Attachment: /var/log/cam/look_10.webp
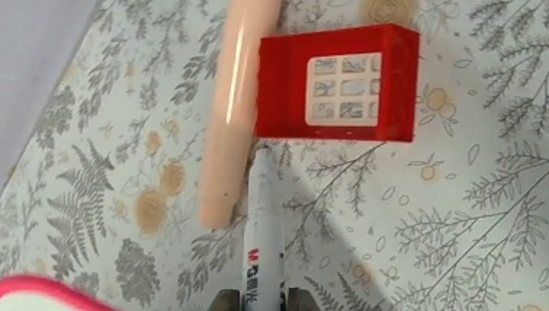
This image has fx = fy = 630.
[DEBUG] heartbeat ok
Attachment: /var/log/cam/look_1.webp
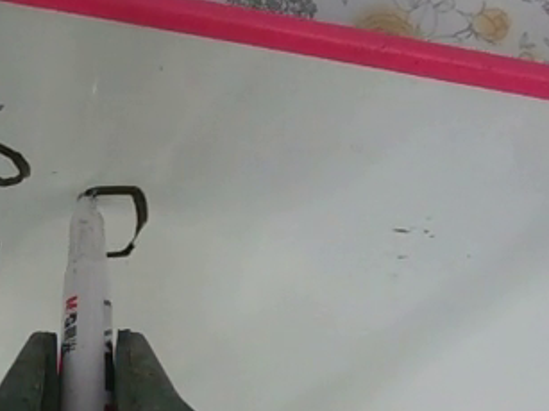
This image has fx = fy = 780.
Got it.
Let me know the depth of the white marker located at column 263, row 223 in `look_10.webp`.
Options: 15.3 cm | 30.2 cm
15.3 cm
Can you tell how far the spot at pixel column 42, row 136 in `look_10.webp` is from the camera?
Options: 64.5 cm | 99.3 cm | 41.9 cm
64.5 cm
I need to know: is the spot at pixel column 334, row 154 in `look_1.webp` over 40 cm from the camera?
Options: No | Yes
No
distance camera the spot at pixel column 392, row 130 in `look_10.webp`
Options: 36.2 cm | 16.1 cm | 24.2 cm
36.2 cm
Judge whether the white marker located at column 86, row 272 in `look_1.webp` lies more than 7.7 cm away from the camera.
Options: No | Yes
Yes
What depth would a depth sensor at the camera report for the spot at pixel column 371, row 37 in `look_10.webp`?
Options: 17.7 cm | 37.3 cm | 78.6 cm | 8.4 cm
37.3 cm
